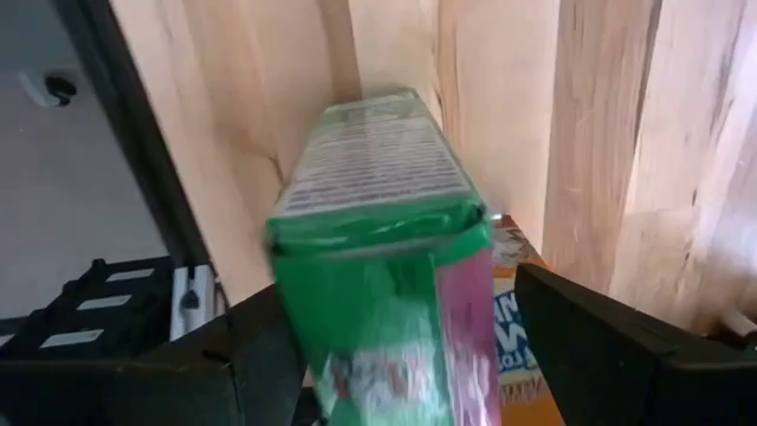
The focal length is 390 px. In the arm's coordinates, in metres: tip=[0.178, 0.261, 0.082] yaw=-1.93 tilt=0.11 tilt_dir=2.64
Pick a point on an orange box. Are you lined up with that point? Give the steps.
Orange box: pixel (526, 401)
Spot straight below the gripper: (423, 279)
Error right in the image ≈ 0.031 m
Error up in the image ≈ -0.035 m
Image right, in the arm's axes = (cos(yaw), sin(yaw)) = (cos(-1.93), sin(-1.93)) = (-0.352, -0.936)
Image up, in the arm's axes = (-sin(yaw), cos(yaw)) = (0.936, -0.352)
Move = error right × image right + error up × image up = 0.031 × (-0.352, -0.936) + (-0.035) × (0.936, -0.352) = (-0.044, -0.017) m
Target = tip + move = (0.178, 0.261) + (-0.044, -0.017) = (0.134, 0.244) m
Distance to move = √((-0.044)² + (-0.017)²) = 0.047 m
Lined up (within 0.02 m)? 0.047 ≥ 0.02, so no
